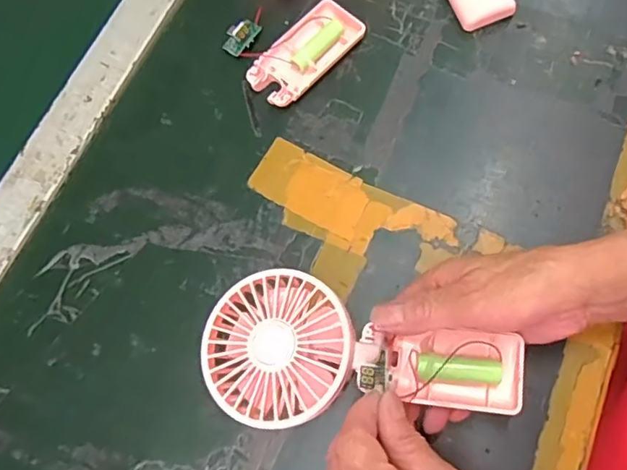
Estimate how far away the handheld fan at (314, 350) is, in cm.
31.9
